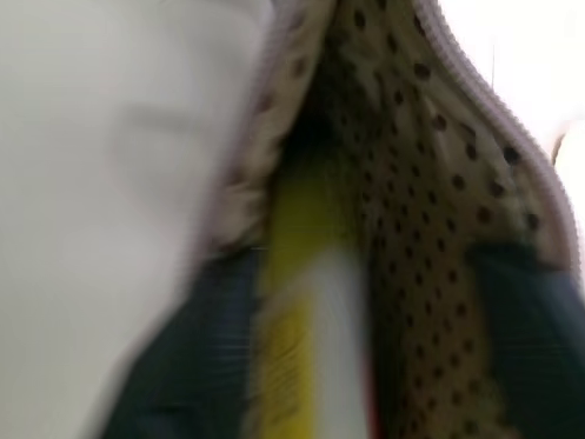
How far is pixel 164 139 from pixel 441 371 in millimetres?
114

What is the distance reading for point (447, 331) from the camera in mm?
106

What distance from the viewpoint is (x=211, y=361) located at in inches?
2.68

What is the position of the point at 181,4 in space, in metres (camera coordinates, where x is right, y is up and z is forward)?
(-0.039, 0.077, 0.171)

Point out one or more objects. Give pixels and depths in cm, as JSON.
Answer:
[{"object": "chunky yellow highlighter", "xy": [291, 352], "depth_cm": 10.1}]

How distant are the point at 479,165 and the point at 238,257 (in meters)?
0.050

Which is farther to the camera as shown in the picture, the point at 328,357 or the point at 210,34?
the point at 210,34

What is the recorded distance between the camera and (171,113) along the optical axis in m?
0.164

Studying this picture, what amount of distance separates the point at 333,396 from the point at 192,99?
117 millimetres

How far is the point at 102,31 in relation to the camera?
15.2cm

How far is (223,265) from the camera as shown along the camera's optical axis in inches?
3.41

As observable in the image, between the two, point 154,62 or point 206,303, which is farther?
point 154,62

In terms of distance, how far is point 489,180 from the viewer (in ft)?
0.296

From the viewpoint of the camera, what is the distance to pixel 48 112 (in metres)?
0.139

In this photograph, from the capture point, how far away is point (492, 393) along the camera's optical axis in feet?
0.302

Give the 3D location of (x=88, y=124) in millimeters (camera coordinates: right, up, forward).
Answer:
(-62, 29, 146)

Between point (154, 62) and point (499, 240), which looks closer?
point (499, 240)

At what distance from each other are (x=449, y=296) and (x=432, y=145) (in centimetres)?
3.5
